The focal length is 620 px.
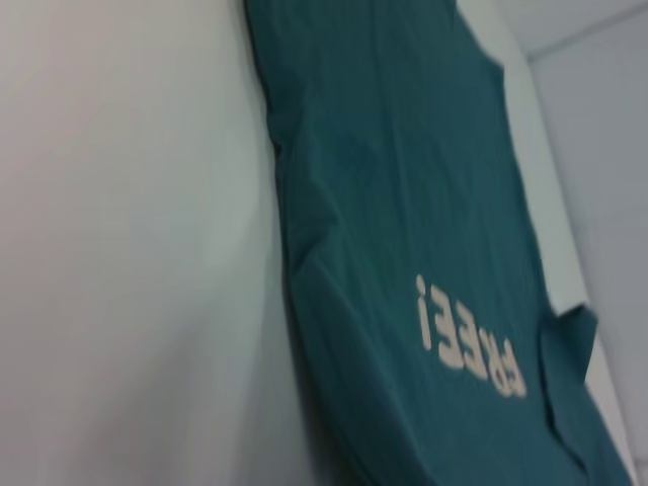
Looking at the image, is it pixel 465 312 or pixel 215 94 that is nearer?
pixel 215 94

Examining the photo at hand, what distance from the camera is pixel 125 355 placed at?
0.183 metres

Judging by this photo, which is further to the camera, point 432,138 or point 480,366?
point 432,138

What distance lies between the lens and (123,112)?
214 mm

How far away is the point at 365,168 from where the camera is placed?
0.368 meters

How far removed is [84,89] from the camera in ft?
0.665

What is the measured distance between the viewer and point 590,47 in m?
1.139

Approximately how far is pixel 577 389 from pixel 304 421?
16.91 inches

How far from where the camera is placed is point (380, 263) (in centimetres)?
34.3

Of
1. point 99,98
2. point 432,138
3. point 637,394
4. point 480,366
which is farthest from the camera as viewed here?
point 637,394

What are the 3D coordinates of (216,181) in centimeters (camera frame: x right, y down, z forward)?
(-4.1, -2.6, 24.8)

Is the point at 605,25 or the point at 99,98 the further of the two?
the point at 605,25

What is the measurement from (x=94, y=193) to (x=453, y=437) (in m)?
0.248

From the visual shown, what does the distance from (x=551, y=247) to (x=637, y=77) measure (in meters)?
0.446

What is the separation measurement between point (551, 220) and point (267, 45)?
68.1cm

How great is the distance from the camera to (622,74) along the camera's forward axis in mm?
1078

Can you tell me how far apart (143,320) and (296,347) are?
8.2 centimetres

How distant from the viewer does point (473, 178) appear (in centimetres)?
58.3

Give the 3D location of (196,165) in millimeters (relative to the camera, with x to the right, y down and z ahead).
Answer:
(-47, -32, 241)

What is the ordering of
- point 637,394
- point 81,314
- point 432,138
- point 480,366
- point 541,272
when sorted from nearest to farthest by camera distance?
point 81,314
point 480,366
point 432,138
point 541,272
point 637,394

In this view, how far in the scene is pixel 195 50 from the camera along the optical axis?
26.5cm

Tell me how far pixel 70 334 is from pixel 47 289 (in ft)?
0.046

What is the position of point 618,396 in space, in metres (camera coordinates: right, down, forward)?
(0.425, 0.211, 0.881)
